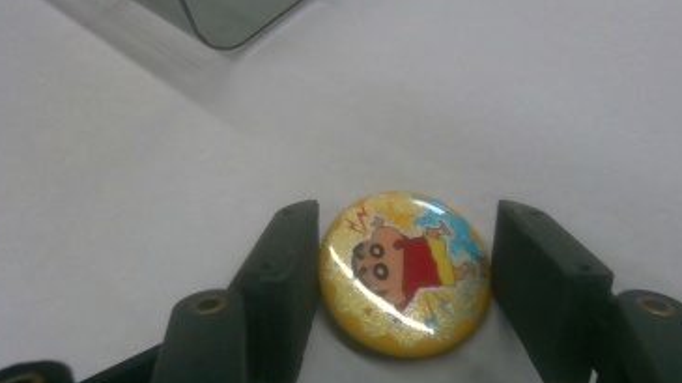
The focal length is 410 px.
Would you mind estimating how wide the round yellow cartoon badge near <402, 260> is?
Approx. 4.2 cm.

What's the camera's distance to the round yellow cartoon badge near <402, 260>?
Approx. 10.0 cm.

